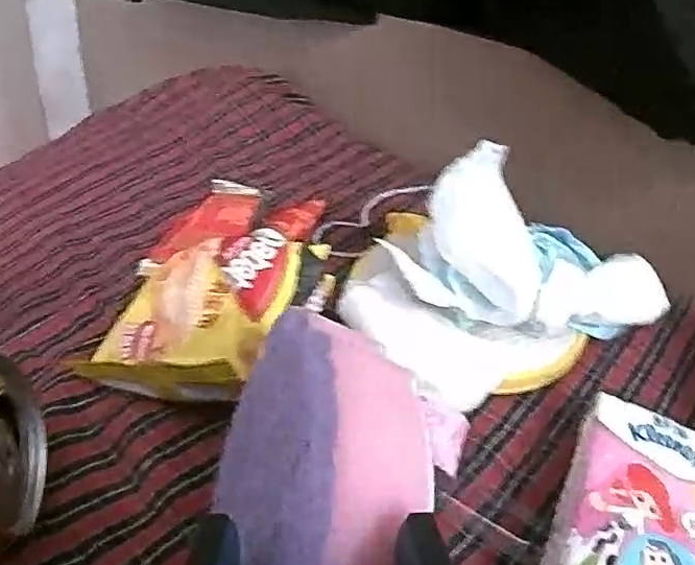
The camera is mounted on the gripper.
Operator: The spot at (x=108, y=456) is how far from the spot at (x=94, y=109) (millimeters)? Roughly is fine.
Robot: ~675 millimetres
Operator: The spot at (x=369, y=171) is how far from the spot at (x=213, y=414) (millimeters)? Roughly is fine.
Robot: ~218 millimetres
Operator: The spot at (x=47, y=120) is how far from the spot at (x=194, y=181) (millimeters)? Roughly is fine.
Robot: ~477 millimetres
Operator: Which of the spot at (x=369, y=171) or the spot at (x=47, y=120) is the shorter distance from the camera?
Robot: Pretty sure it's the spot at (x=369, y=171).
